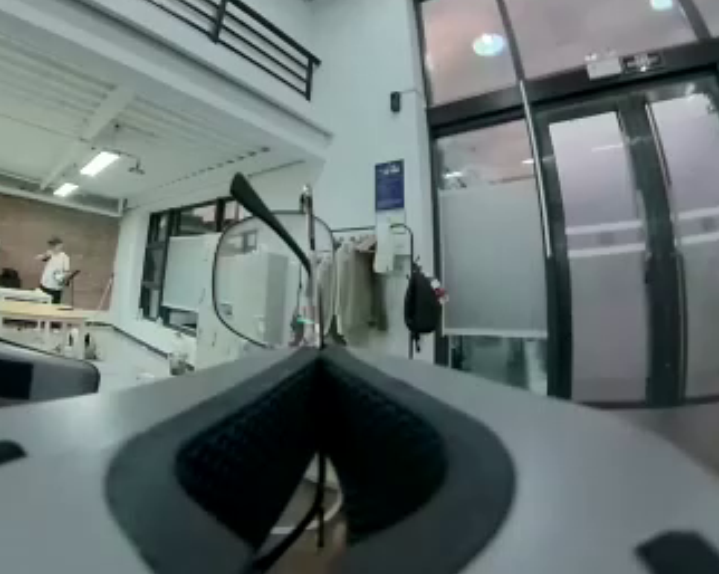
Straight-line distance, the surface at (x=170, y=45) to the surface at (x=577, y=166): 10.1 ft.
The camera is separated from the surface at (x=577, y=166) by 7.3 ft.
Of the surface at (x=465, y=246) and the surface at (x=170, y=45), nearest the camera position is the surface at (x=170, y=45).
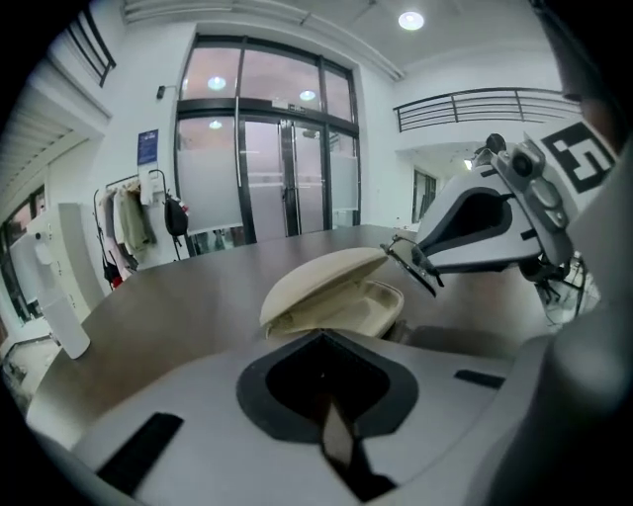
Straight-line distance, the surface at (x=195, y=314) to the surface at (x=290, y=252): 1.0 ft.
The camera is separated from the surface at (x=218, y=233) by 6.6 ft.
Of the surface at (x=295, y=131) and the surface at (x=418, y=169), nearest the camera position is the surface at (x=295, y=131).
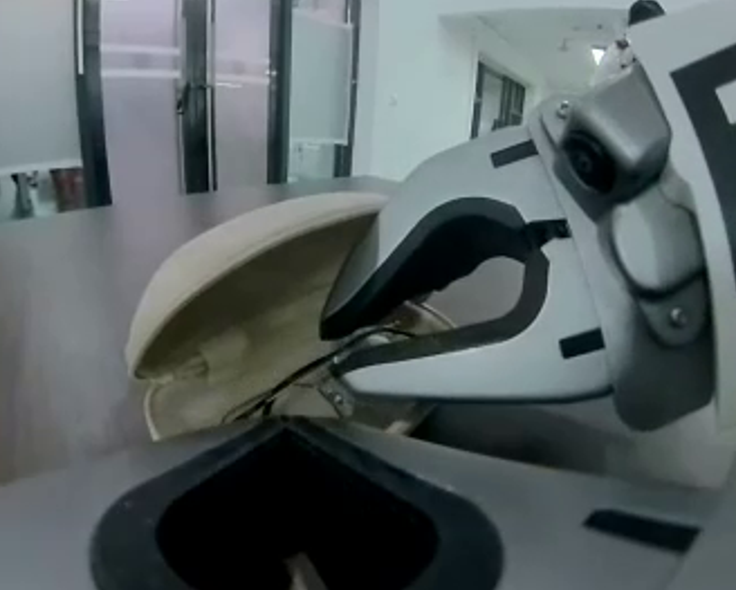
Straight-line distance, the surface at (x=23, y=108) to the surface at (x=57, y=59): 1.2 ft.
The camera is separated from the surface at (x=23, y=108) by 3.7 ft.
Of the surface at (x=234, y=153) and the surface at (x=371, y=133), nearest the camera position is the surface at (x=234, y=153).
